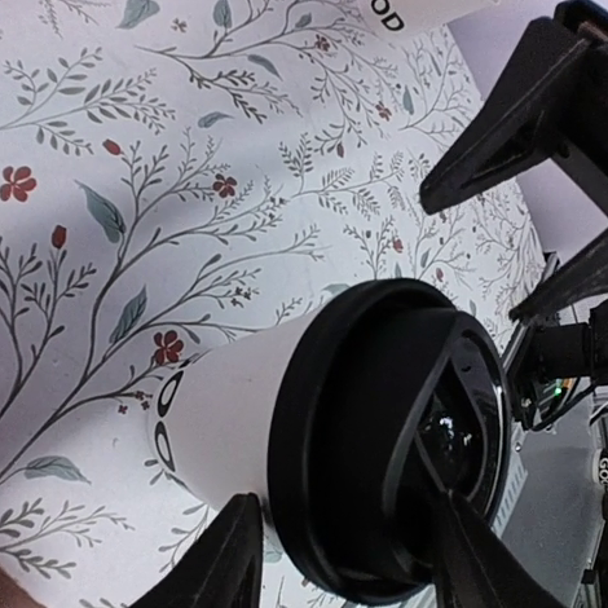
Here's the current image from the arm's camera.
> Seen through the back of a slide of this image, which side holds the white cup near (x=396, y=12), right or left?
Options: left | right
left
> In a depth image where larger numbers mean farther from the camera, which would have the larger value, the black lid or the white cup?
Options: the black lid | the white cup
the white cup
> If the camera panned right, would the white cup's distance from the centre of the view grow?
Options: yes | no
no
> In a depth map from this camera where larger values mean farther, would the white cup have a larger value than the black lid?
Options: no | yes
yes
